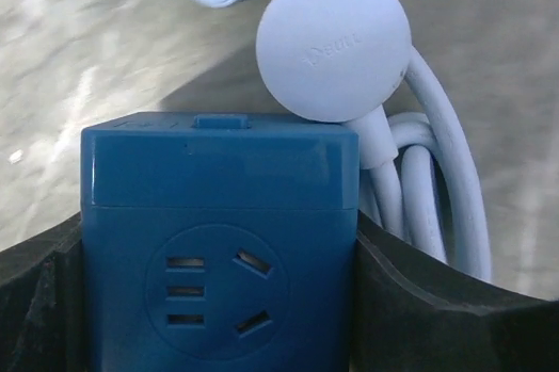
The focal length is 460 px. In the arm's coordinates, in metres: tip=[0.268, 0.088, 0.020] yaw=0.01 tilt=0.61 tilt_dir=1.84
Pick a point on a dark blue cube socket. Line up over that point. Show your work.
Dark blue cube socket: at (219, 201)
Going straight down, the gripper lands at: (227, 199)
Error right in the picture ≈ 0.008 m
Error up in the picture ≈ 0.020 m
Picture right, in the arm's axes = (cos(yaw), sin(yaw)) = (cos(0.01), sin(0.01)) = (1.000, 0.010)
Picture up, in the arm's axes = (-sin(yaw), cos(yaw)) = (-0.010, 1.000)
Move = error right × picture right + error up × picture up = 0.008 × (1.000, 0.010) + 0.020 × (-0.010, 1.000) = (0.008, 0.020) m
Target = tip + move = (0.268, 0.088) + (0.008, 0.020) = (0.276, 0.108) m
Length of the move = √(0.008² + 0.020²) = 0.022 m
Lined up before the move (within 0.02 m)? 0.022 ≥ 0.02, so no
